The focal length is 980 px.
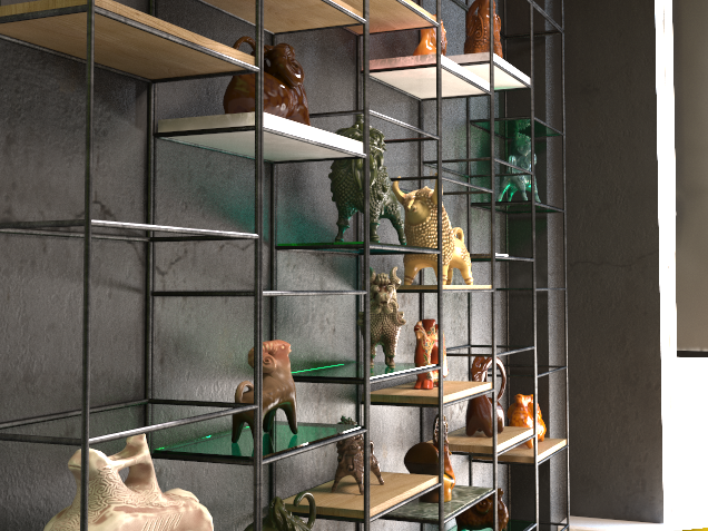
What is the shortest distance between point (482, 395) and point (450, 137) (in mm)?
983

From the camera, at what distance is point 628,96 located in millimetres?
4427

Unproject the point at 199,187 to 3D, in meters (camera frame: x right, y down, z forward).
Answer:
(-0.35, -0.18, 2.27)

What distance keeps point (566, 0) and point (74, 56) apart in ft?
10.5

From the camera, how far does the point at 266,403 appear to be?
2.18 m

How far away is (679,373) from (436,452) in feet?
6.59

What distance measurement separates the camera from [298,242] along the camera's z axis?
2679mm

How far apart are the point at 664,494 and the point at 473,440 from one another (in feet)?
4.44

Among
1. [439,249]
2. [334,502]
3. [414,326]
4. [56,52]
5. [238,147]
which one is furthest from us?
[414,326]

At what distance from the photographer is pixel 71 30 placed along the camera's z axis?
5.61 ft

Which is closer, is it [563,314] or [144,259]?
[144,259]

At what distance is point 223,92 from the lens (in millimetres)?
2360

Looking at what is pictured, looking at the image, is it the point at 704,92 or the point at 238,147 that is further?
the point at 704,92

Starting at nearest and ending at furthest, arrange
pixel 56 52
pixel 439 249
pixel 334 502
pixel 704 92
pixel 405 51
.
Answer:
pixel 56 52, pixel 334 502, pixel 439 249, pixel 405 51, pixel 704 92

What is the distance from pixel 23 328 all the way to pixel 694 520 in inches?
138

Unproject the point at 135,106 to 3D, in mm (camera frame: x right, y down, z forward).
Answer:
(-452, -331, 2072)

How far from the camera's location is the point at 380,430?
123 inches

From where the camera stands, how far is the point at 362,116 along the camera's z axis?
2642mm

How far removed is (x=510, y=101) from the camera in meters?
4.37

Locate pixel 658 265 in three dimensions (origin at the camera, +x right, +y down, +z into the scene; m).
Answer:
(1.37, 0.00, 4.36)

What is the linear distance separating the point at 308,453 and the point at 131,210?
0.97m

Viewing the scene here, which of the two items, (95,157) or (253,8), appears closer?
(95,157)

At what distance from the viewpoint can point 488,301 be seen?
13.5 ft
